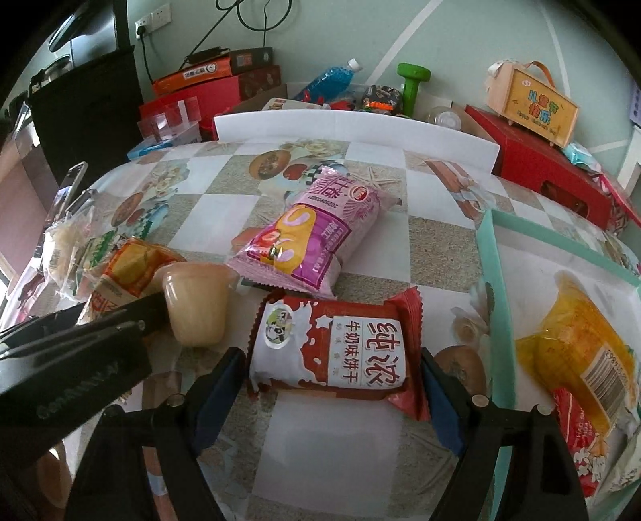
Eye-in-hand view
- the red-and-white biscuit pack at pixel (333, 349) z-depth: 9.4cm
- the red-and-white biscuit pack at pixel (333, 349)–the teal-rimmed tray at pixel (498, 281) distance: 10.3cm
- the beige jelly cup at pixel (196, 301) observed depth: 10.6cm
- estimated 3D distance, the white board at pixel (353, 128) to the beige jelly cup at pixel (196, 301): 27.6cm
- true distance the pink snack bag at pixel (309, 237) to point (298, 157): 14.8cm
- depth order point (190, 223) vs the teal-rimmed tray at pixel (498, 281) - farther: point (190, 223)
